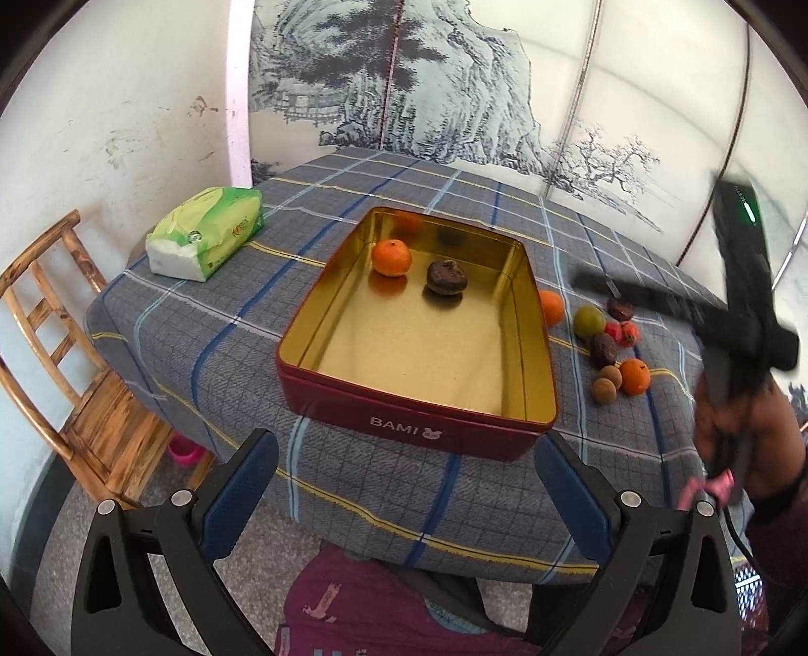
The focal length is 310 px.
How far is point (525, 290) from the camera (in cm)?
28.5
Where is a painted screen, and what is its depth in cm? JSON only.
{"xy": [454, 81], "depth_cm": 59.2}
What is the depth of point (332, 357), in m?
0.238
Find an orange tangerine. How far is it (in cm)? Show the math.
Location: (390, 258)
Opposite edges: (370, 258), (412, 258)
Size in the image = 412 − 370 = 42 px
True size ≈ 4.1 cm
Distance from the camera = focal length × true size / size in the image = 310 × 4.1 / 42 = 30.3 cm
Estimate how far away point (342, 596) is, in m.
0.194
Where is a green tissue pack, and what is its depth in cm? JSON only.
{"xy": [208, 231], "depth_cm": 26.5}
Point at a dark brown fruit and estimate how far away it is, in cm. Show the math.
Location: (447, 277)
Opposite edges: (426, 278), (466, 278)
Size in the image = 466 − 426 = 40 px
True size ≈ 4.0 cm
Distance from the camera = focal length × true size / size in the image = 310 × 4.0 / 40 = 31.0 cm
